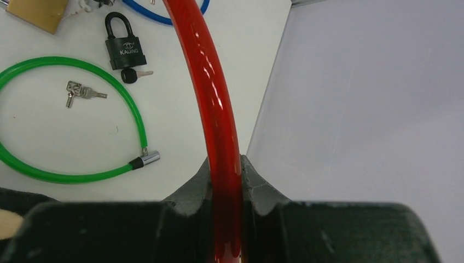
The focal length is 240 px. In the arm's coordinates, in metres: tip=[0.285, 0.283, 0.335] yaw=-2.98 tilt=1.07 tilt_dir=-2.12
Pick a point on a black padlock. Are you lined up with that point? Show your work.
Black padlock: at (125, 49)
Spot straight below the gripper: (65, 121)
Offset right in the picture ≈ 0.086 m
Offset up in the picture ≈ 0.114 m
Picture right, in the arm's axes = (cos(yaw), sin(yaw)) = (cos(-2.98), sin(-2.98)) = (-0.987, -0.161)
Picture up, in the arm's axes = (-sin(yaw), cos(yaw)) = (0.161, -0.987)
Move = offset right · picture right + offset up · picture up = 0.086 · (-0.987, -0.161) + 0.114 · (0.161, -0.987) = (-0.067, -0.126) m
Target = tip + move = (0.285, 0.283) + (-0.067, -0.126) = (0.218, 0.157) m
Length of the move = √((-0.067)² + (-0.126)²) = 0.143 m
Lined up (within 0.02 m)? 0.143 ≥ 0.02, so no
